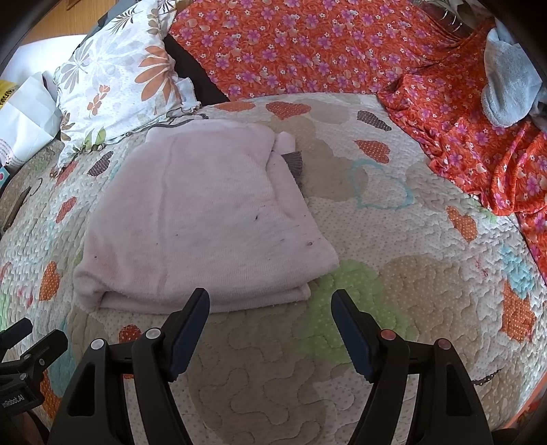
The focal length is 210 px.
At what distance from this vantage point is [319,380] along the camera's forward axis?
11.1 cm

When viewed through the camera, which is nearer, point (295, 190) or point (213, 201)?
point (213, 201)

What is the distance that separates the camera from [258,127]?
25.2 centimetres

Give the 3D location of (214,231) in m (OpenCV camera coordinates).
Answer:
(-0.041, -0.003, 0.152)

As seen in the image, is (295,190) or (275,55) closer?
(295,190)

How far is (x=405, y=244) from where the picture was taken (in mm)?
177

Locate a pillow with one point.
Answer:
[119,79]

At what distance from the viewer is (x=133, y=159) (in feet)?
0.67

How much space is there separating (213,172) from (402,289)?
20.1 centimetres

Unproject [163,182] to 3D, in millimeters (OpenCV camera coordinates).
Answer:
(-104, -51, 182)

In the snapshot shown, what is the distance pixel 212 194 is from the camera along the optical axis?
0.17 metres

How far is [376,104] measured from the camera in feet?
1.37

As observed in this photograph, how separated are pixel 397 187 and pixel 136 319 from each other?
1.029ft

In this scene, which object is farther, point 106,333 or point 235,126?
point 235,126

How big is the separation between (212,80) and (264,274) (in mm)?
510

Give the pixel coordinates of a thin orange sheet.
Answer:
(307, 45)

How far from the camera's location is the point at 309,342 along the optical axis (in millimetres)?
129

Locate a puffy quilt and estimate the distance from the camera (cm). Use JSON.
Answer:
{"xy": [427, 308], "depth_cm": 13.3}

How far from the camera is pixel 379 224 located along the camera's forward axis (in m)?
0.20
